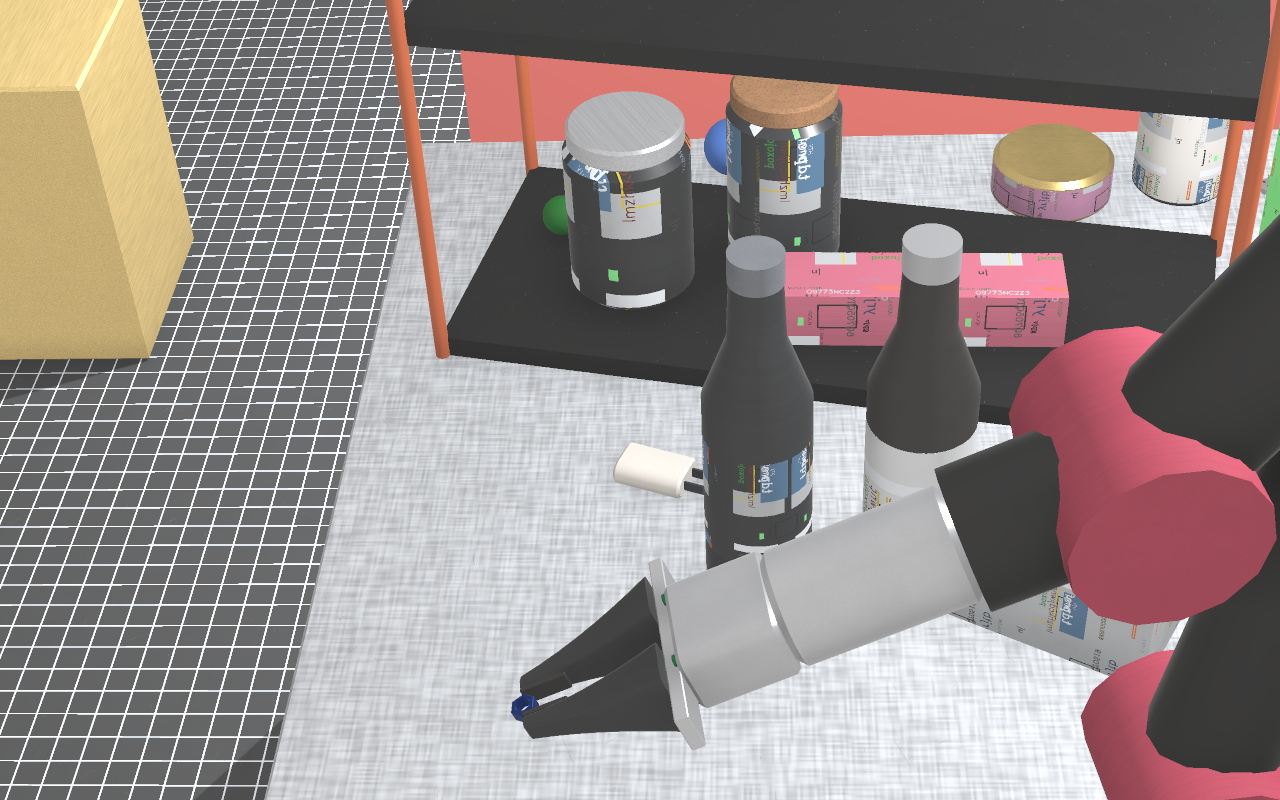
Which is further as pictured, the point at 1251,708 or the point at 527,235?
the point at 527,235

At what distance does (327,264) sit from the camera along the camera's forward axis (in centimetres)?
254.4

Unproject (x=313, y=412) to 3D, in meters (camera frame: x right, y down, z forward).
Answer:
(-0.385, 0.015, 2.314)

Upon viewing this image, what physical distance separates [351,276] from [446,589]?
1436 millimetres

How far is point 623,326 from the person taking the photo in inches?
50.96

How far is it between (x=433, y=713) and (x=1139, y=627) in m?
0.38

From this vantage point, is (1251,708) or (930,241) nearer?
(1251,708)

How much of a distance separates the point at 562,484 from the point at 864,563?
0.48 metres

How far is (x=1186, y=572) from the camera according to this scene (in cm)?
71.9

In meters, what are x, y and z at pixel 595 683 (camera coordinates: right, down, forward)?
(-0.017, 0.111, 0.766)

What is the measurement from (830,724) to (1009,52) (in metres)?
0.38

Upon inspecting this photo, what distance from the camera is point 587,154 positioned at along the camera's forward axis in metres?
1.24

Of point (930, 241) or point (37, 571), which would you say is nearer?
point (930, 241)

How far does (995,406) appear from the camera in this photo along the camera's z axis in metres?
1.22

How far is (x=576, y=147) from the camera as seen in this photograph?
1.24 meters

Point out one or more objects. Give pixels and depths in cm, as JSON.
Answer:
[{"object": "nut", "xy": [522, 703], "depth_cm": 78.7}, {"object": "plug", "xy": [657, 471], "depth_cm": 118.1}]

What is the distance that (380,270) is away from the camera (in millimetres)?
2529

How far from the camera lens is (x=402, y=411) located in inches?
49.61
